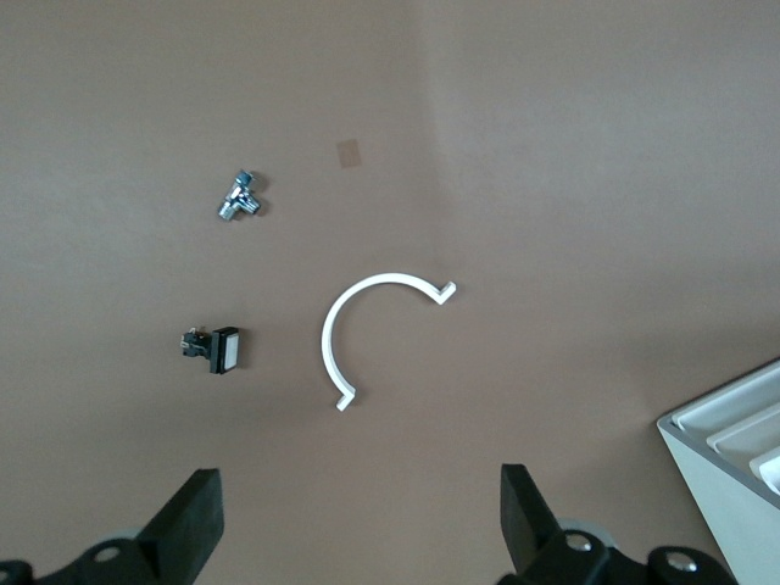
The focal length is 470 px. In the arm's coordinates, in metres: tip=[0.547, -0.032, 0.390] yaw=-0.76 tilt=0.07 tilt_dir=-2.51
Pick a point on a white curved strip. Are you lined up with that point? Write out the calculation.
White curved strip: pixel (394, 277)
Going straight down, the gripper lands at: (389, 298)
Error right in the image ≈ 0.006 m
Error up in the image ≈ 0.025 m
Image right, in the arm's axes = (cos(yaw), sin(yaw)) = (cos(-0.76), sin(-0.76)) = (0.725, -0.689)
Image up, in the arm's axes = (-sin(yaw), cos(yaw)) = (0.689, 0.725)
Move = error right × image right + error up × image up = 0.006 × (0.725, -0.689) + 0.025 × (0.689, 0.725) = (0.022, 0.014) m
Target = tip + move = (0.547, -0.032) + (0.022, 0.014) = (0.569, -0.018) m
Length of the move = √(0.022² + 0.014²) = 0.026 m
Lined up (within 0.02 m)? 0.026 ≥ 0.02, so no
